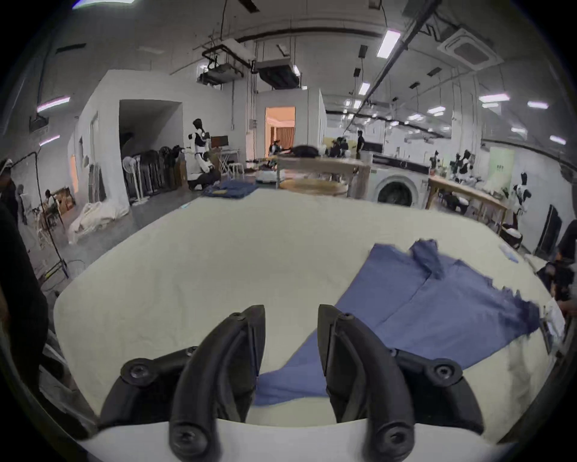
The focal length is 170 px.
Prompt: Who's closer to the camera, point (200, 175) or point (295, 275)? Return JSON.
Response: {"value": "point (295, 275)"}

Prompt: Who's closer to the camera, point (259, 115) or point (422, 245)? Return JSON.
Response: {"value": "point (422, 245)"}

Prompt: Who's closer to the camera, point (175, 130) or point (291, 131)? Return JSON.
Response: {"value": "point (175, 130)"}

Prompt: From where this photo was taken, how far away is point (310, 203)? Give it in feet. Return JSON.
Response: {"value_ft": 2.6}

